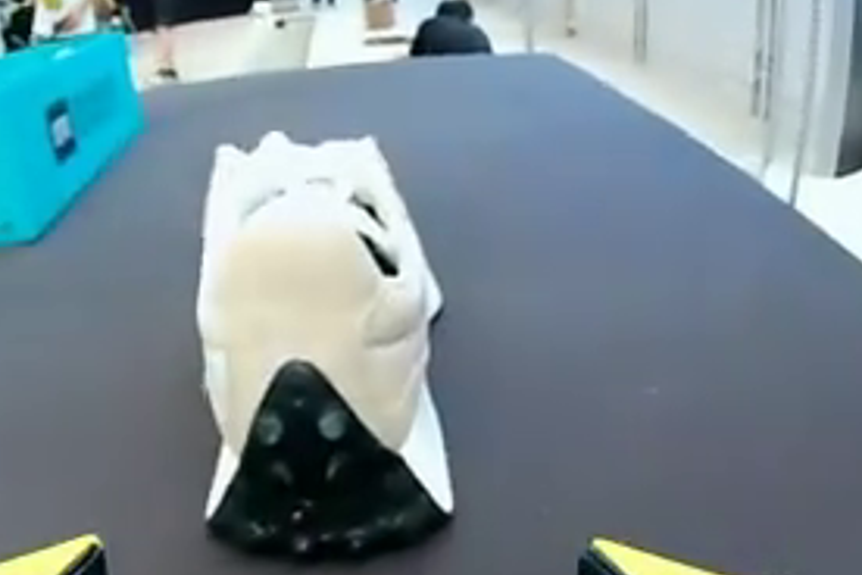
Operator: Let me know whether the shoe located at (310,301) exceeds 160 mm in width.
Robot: No
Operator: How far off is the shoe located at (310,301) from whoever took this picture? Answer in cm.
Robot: 20.1 cm
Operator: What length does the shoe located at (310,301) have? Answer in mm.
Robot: 128 mm
